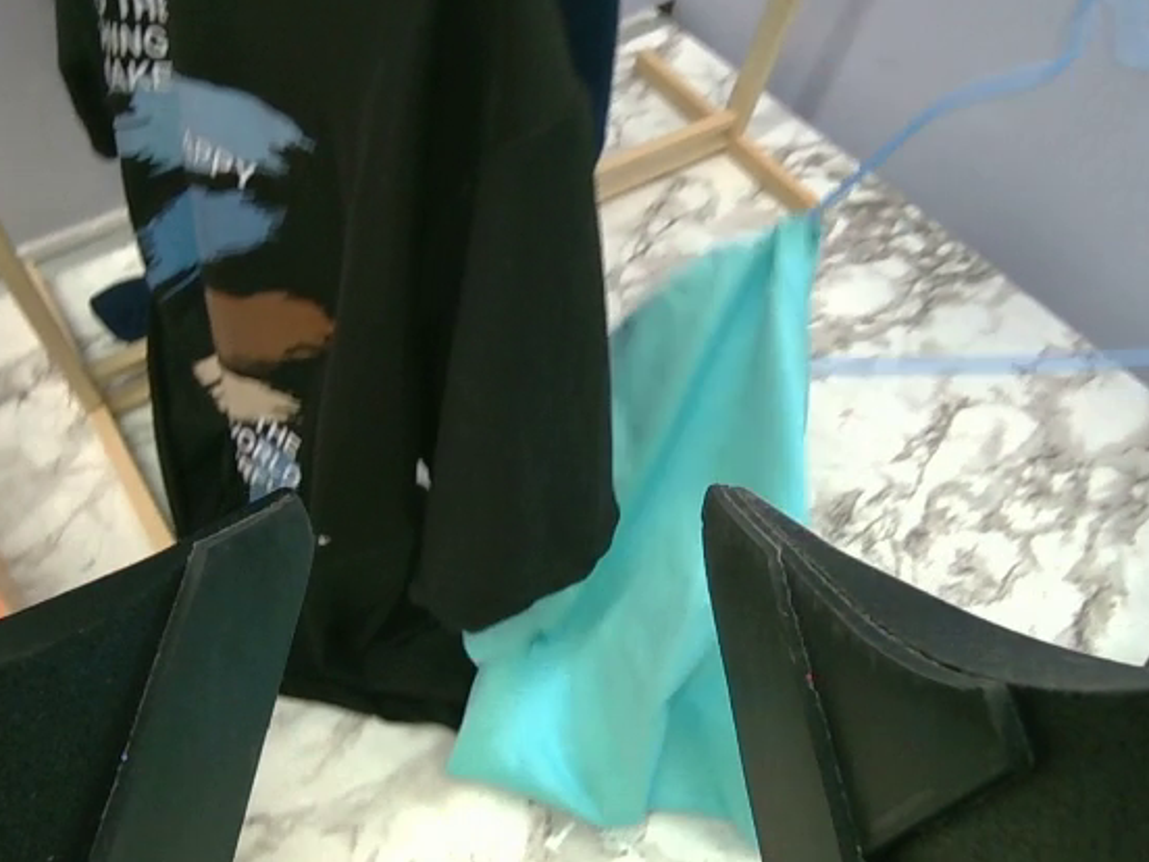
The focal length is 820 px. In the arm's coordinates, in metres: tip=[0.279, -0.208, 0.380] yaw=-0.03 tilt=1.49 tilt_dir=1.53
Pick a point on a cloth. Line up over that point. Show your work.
Cloth: at (600, 713)
Where the gripper would land: (444, 819)
Offset right in the picture ≈ 0.081 m
Offset up in the picture ≈ 0.047 m
Picture right, in the arm's axes = (cos(yaw), sin(yaw)) = (cos(-0.03), sin(-0.03)) = (1.000, -0.030)
Picture up, in the arm's axes = (-sin(yaw), cos(yaw)) = (0.030, 1.000)
Move = offset right * picture right + offset up * picture up = 0.081 * (1.000, -0.030) + 0.047 * (0.030, 1.000) = (0.082, 0.045) m
Target = tip + move = (0.279, -0.208) + (0.082, 0.045) = (0.361, -0.163) m
Distance to move = sqrt(0.082^2 + 0.045^2) = 0.094 m
Lined up to begin with (within 0.02 m)? 0.094 >= 0.02, so no
